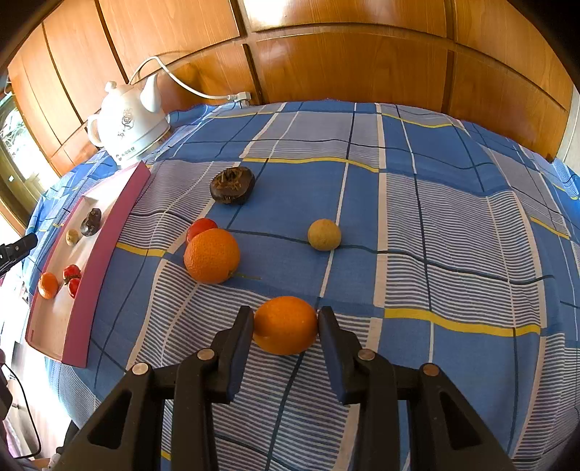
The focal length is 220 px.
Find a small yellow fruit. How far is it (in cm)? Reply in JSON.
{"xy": [324, 234], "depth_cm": 15.8}
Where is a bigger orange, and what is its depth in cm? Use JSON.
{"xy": [211, 255], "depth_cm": 14.5}
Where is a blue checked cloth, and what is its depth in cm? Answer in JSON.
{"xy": [453, 217], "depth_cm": 16.4}
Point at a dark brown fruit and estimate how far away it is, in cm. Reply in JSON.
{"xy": [232, 184], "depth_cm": 20.3}
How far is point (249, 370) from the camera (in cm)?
12.2
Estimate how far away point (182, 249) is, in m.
0.184
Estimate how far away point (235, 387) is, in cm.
7.1
